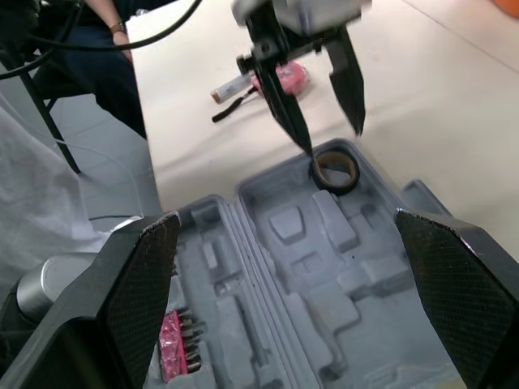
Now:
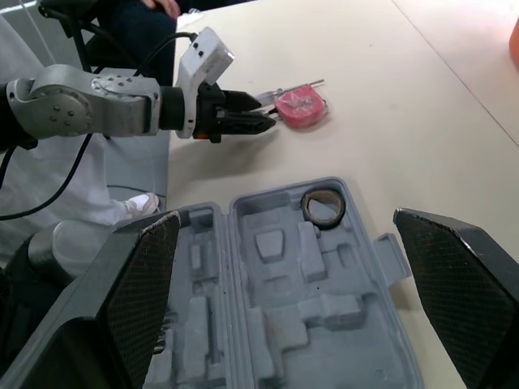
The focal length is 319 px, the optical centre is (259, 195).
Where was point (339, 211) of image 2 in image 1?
[354, 171]
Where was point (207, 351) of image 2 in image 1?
[251, 354]
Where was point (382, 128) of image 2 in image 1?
[371, 82]
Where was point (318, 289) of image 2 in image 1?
[353, 258]
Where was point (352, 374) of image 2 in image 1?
[418, 339]
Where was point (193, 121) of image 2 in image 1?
moved
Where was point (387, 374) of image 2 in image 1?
hidden
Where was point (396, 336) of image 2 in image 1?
hidden
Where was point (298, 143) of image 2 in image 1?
hidden
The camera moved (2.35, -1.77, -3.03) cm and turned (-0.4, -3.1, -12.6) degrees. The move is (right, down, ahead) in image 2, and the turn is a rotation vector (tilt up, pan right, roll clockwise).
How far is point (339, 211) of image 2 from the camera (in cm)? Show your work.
Same point in image 1: (354, 171)
Lens distortion: small
With the camera's turn undone = (354, 171) rotated by (0.4, 3.1, 12.6) degrees = (376, 192)
Parallax in x = 376 - 339 = 37 px
Pixels from centre = 376 - 259 = 117 px
Depth = (focal length × move right - pixels from centre × move ahead) / parallax = (319 × 2.35 - 117 × (-3.03)) / 37 = (749.65 - (-354.51)) / 37 = 1104.16 / 37 = 29.8 cm
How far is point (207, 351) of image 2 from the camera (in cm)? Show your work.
Same point in image 1: (251, 354)
Lens distortion: small
With the camera's turn undone = (251, 354) rotated by (0.4, 3.1, 12.6) degrees = (234, 347)
Parallax in x = 234 - 207 = 27 px
Pixels from centre = 234 - 259 = -25 px
Depth = (focal length × move right - pixels from centre × move ahead) / parallax = (319 × 2.35 - (-25) × (-3.03)) / 27 = (749.65 - 75.75) / 27 = 673.9 / 27 = 25.0 cm
